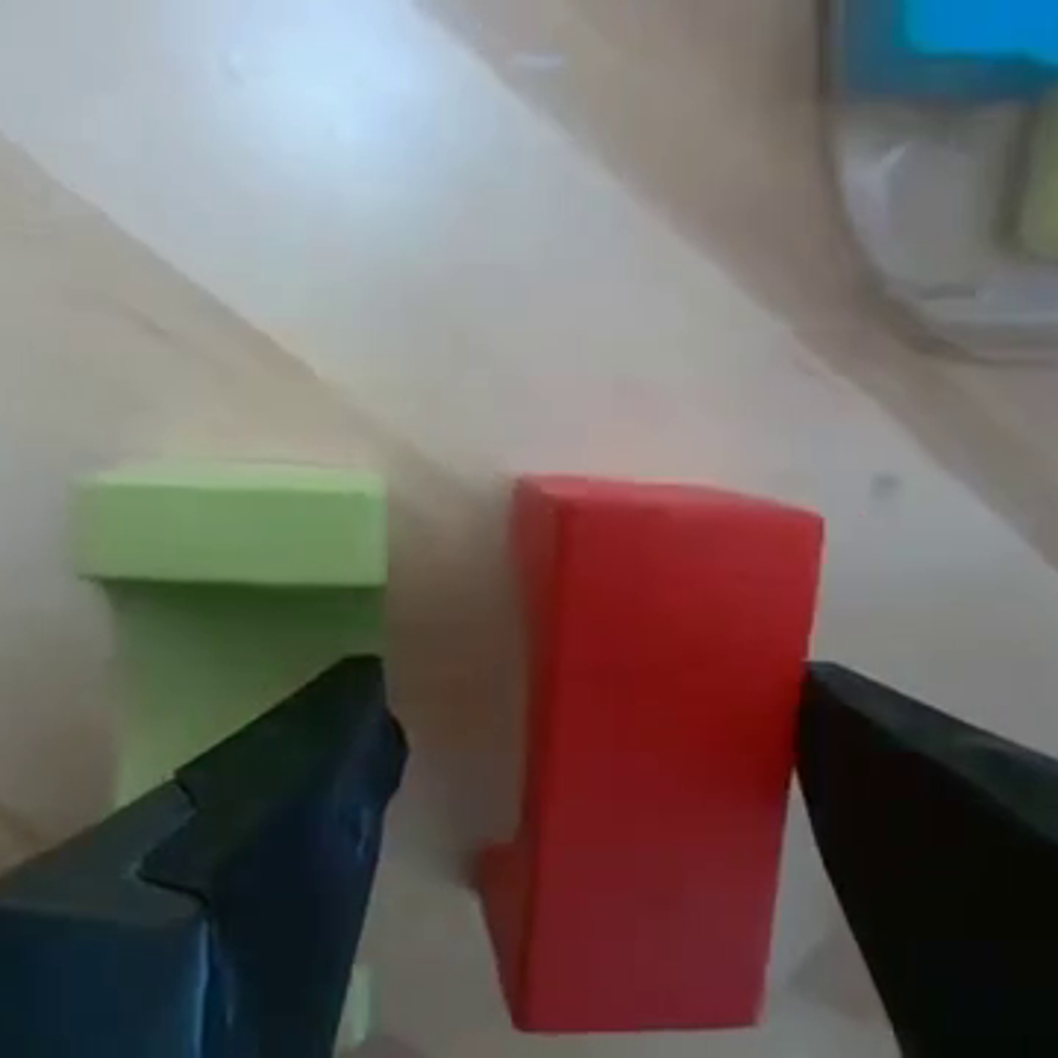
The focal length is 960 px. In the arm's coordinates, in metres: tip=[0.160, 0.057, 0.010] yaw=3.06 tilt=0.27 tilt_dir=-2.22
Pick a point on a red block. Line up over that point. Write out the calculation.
Red block: at (665, 568)
Spot straight below the gripper: (598, 699)
Gap right in the picture: about 0.005 m
Gap up in the picture: about 0.016 m
Picture right, in the arm's axes = (cos(yaw), sin(yaw)) = (cos(3.06), sin(3.06)) = (-0.997, 0.082)
Picture up, in the arm's axes = (-sin(yaw), cos(yaw)) = (-0.082, -0.997)
Move = gap right * picture right + gap up * picture up = 0.005 * (-0.997, 0.082) + 0.016 * (-0.082, -0.997) = (-0.006, -0.016) m
Target = tip + move = (0.160, 0.057) + (-0.006, -0.016) = (0.154, 0.041) m
Length of the move = sqrt((-0.006)^2 + (-0.016)^2) = 0.017 m
Lined up before moving (within 0.02 m)? 0.017 < 0.02, so yes
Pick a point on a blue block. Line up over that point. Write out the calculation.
Blue block: at (927, 48)
Spot straight below the gripper: (598, 699)
Gap right in the picture: about 0.038 m
Gap up in the picture: about 0.073 m
Picture right, in the arm's axes = (cos(yaw), sin(yaw)) = (cos(3.06), sin(3.06)) = (-0.997, 0.082)
Picture up, in the arm's axes = (-sin(yaw), cos(yaw)) = (-0.082, -0.997)
Move = gap right * picture right + gap up * picture up = 0.038 * (-0.997, 0.082) + 0.073 * (-0.082, -0.997) = (-0.044, -0.070) m
Target = tip + move = (0.160, 0.057) + (-0.044, -0.070) = (0.116, -0.013) m
Length of the move = sqrt((-0.044)^2 + (-0.070)^2) = 0.083 m
Lined up before moving (within 0.02 m)? 0.083 >= 0.02, so no
